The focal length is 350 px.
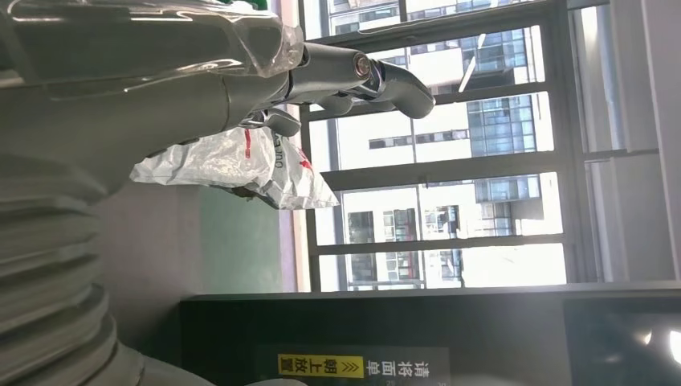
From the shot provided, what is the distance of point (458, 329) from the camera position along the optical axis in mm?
329

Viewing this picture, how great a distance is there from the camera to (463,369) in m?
0.322

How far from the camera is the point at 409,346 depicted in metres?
0.339

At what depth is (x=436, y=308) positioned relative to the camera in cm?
33.7

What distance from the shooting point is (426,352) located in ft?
1.095

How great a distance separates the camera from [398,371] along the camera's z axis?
0.338 meters

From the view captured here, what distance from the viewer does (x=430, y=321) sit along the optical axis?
33.7 cm

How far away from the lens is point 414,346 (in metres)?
0.338
